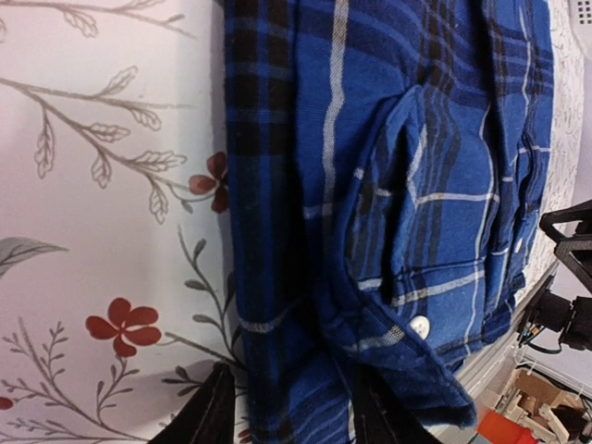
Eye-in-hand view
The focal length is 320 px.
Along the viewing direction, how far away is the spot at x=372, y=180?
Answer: 86mm
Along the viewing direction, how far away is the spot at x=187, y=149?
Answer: 70mm
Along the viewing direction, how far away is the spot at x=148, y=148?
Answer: 65mm
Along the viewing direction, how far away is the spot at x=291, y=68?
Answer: 67mm
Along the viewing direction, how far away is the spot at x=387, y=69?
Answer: 78mm
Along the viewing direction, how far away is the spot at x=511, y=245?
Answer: 189mm
